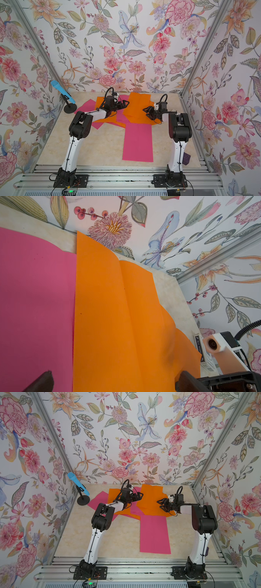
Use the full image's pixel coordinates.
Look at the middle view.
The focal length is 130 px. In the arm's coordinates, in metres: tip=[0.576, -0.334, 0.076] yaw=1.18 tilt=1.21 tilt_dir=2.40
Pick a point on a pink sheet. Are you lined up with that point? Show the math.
Pink sheet: at (13, 313)
Spot straight below the gripper: (79, 385)
Gap right in the image ≈ -0.074 m
Gap up in the image ≈ 0.048 m
Image right, in the arm's axes = (cos(yaw), sin(yaw)) = (cos(1.18), sin(1.18)) = (0.381, 0.925)
Image up, in the arm's axes = (-sin(yaw), cos(yaw)) = (-0.925, 0.381)
Move = gap right · image right + gap up · image up = -0.074 · (0.381, 0.925) + 0.048 · (-0.925, 0.381) = (-0.073, -0.050) m
Goal = tip + move = (0.576, -0.334) + (-0.073, -0.050) = (0.503, -0.384) m
Length of the move = √((-0.073)² + (-0.050)²) = 0.088 m
Lined up (within 0.02 m)? 0.088 ≥ 0.02, so no
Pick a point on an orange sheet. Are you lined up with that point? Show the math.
Orange sheet: at (113, 323)
Spot straight below the gripper: (79, 385)
Gap right in the image ≈ 0.042 m
Gap up in the image ≈ 0.078 m
Image right, in the arm's axes = (cos(yaw), sin(yaw)) = (cos(1.18), sin(1.18)) = (0.381, 0.925)
Image up, in the arm's axes = (-sin(yaw), cos(yaw)) = (-0.925, 0.381)
Move = gap right · image right + gap up · image up = 0.042 · (0.381, 0.925) + 0.078 · (-0.925, 0.381) = (-0.056, 0.069) m
Goal = tip + move = (0.576, -0.334) + (-0.056, 0.069) = (0.520, -0.265) m
Length of the move = √((-0.056)² + 0.069²) = 0.089 m
Lined up (within 0.02 m)? 0.089 ≥ 0.02, so no
